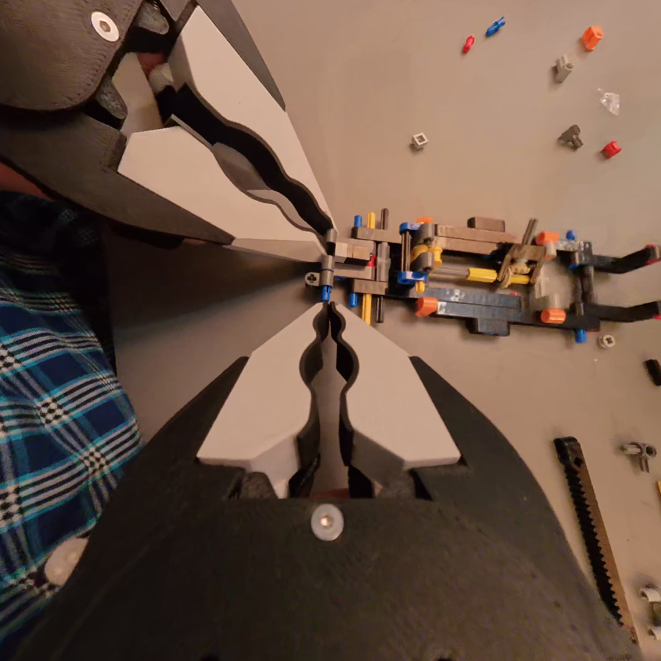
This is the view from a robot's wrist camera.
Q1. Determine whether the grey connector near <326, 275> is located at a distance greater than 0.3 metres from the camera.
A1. no

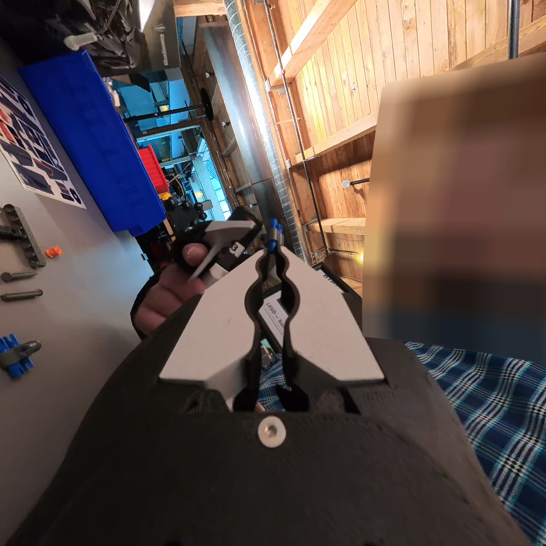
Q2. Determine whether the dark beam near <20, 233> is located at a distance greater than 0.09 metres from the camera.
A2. yes

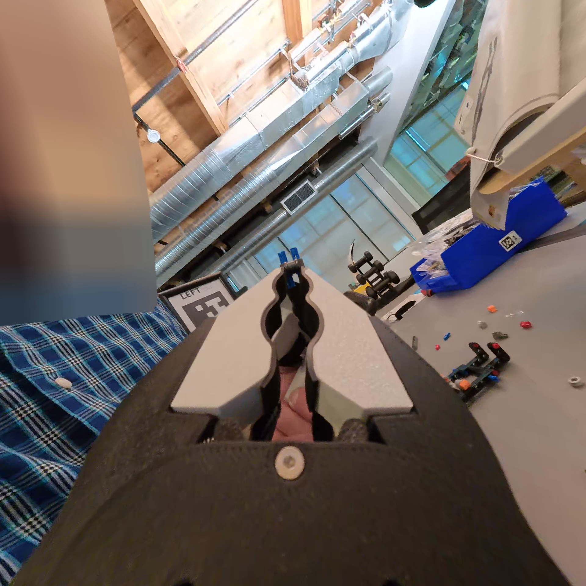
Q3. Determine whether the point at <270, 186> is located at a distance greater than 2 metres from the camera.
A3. yes

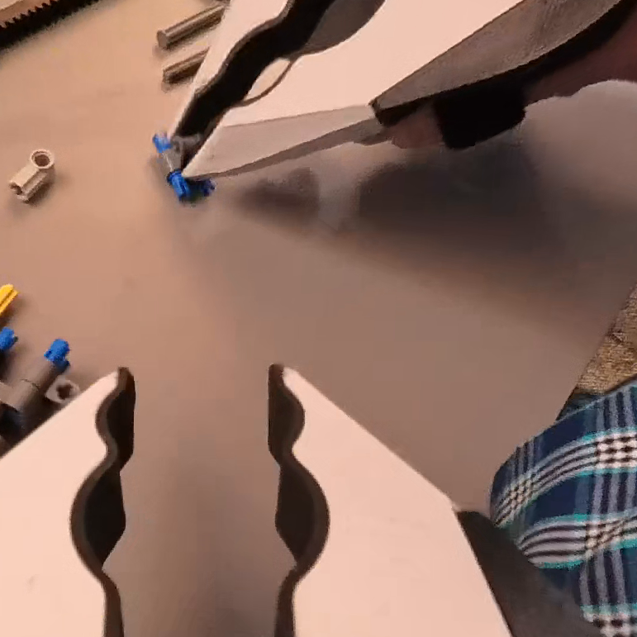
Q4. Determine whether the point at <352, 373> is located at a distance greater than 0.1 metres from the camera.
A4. yes

